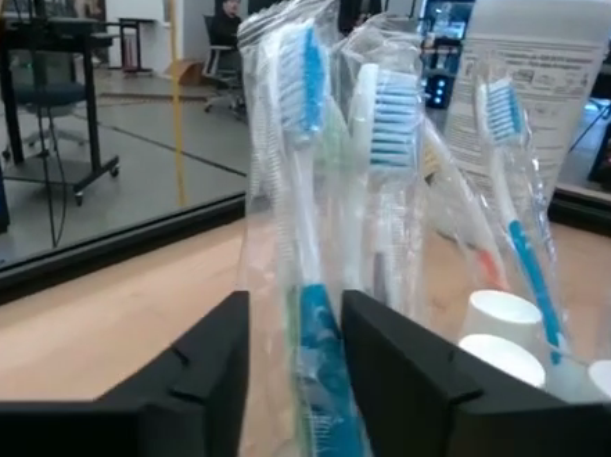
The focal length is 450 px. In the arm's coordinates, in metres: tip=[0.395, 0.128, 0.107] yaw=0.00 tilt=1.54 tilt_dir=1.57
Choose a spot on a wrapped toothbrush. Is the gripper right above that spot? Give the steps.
Wrapped toothbrush: at (306, 337)
Going straight down, the gripper lands at: (293, 305)
Offset right in the picture: about 0.004 m
Offset up in the picture: about -0.004 m
Picture right, in the arm's axes = (cos(yaw), sin(yaw)) = (cos(0.00), sin(0.00)) = (1.000, 0.000)
Picture up, in the arm's axes = (-sin(yaw), cos(yaw)) = (0.000, 1.000)
Move = offset right * picture right + offset up * picture up = 0.004 * (1.000, 0.000) + (-0.004) * (0.000, 1.000) = (0.004, -0.004) m
Target = tip + move = (0.395, 0.128) + (0.004, -0.004) = (0.399, 0.124) m
Length of the move = sqrt(0.004^2 + (-0.004)^2) = 0.006 m
Lined up (within 0.02 m)? 0.006 < 0.02, so yes
